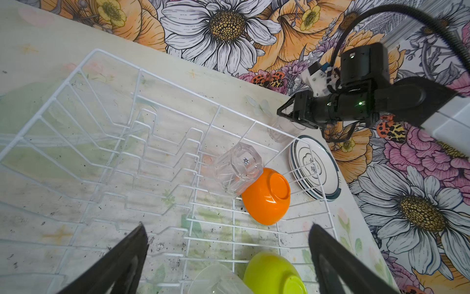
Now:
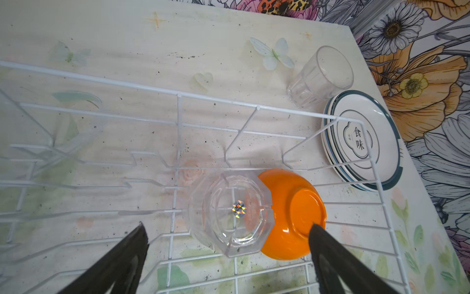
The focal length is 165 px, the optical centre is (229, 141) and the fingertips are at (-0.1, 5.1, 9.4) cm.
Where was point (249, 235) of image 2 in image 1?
[249, 175]
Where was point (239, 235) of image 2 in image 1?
[245, 173]
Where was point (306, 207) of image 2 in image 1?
[278, 185]
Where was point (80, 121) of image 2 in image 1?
[146, 116]
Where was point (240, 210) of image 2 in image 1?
[246, 162]
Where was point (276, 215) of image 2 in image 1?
[261, 183]
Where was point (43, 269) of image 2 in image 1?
[114, 200]
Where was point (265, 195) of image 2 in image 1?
[259, 159]
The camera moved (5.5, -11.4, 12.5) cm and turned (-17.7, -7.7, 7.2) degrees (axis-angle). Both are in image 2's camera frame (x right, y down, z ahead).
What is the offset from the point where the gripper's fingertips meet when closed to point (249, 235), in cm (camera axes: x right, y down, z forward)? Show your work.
Same point in image 1: (249, 175)
Lens distortion: small
With the camera's turn undone = (249, 175) rotated by (17.7, 7.7, -7.2) degrees = (273, 120)
Parallax in y = 120 − 235 = -115 px
Pixels from centre = 120 − 141 = -21 px
Depth = (focal length × move down − pixels from centre × move ahead) / parallax = (165 × (-11.4) − (-21) × 12.5) / (-115) = (-1881 − (-262.5)) / (-115) = -1618.5 / (-115) = 14.1 cm
Right of the camera ≈ 1.8 cm
Down from the camera ≈ 7.5 cm
Offset = (right, down, depth) − fingertips = (1.8, 7.5, 14.1) − (-0.1, 5.1, 9.4) = (1.9, 2.4, 4.7) cm
Would closing now pinch that exact spot? no
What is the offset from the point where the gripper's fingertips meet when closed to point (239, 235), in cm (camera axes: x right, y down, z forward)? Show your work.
Same point in image 1: (245, 173)
Lens distortion: small
With the camera's turn undone = (245, 173) rotated by (17.7, 7.7, -7.2) degrees = (268, 118)
Parallax in y = 118 − 235 = -117 px
Pixels from centre = 118 − 141 = -23 px
Depth = (focal length × move down − pixels from centre × move ahead) / parallax = (165 × (-11.4) − (-23) × 12.5) / (-117) = (-1881 − (-287.5)) / (-117) = -1593.5 / (-117) = 13.6 cm
Right of the camera ≈ 0.9 cm
Down from the camera ≈ 7.2 cm
Offset = (right, down, depth) − fingertips = (0.9, 7.2, 13.6) − (-0.1, 5.1, 9.4) = (1.0, 2.1, 4.2) cm
Would closing now pinch that exact spot? no
